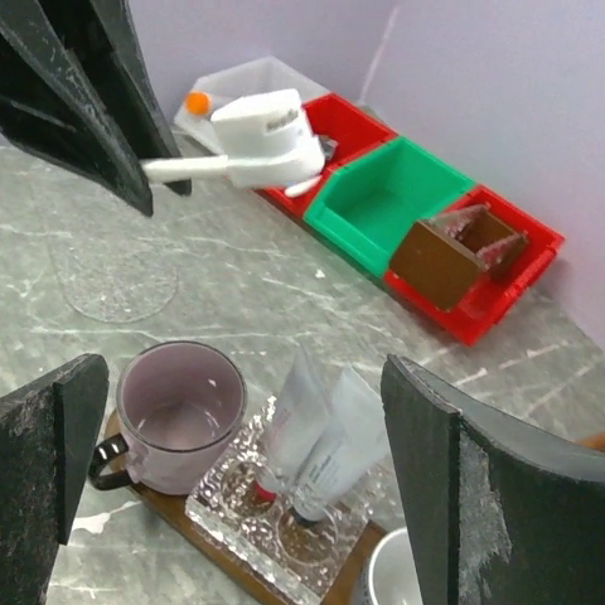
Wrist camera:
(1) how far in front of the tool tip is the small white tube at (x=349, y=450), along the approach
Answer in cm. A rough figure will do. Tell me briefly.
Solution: 6 cm more.
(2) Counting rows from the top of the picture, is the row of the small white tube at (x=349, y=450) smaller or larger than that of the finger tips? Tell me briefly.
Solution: The row number is larger for the small white tube at (x=349, y=450).
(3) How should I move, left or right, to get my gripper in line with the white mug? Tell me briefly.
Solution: Going by the photo, right.
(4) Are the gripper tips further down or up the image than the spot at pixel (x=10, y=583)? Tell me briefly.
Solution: The gripper tips are further up in the image.
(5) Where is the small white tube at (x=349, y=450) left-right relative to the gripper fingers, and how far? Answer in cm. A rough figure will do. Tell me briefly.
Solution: Should be 6 cm to the right.
